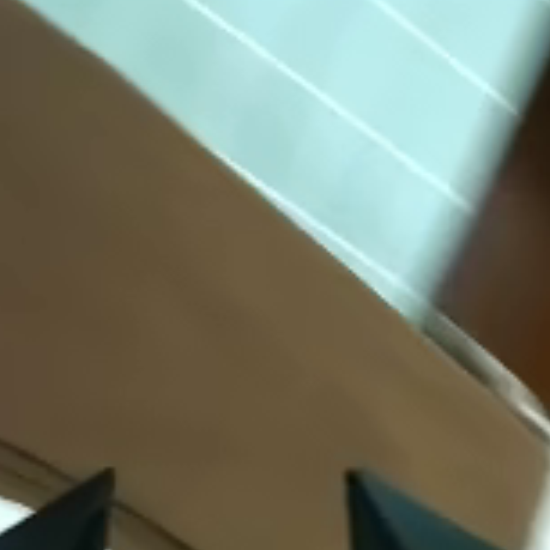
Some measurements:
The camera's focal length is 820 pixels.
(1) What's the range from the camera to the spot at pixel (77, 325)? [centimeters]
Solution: Depth: 33.3 cm.
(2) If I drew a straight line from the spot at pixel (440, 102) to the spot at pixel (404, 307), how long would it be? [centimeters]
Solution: Around 11.2 cm.
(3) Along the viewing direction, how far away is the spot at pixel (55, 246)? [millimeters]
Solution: It's roughly 329 mm from the lens.
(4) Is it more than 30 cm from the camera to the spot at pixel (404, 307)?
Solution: yes
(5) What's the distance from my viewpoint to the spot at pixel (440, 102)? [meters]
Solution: About 0.456 m.
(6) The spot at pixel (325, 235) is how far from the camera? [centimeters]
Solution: It's roughly 44.5 cm from the lens.
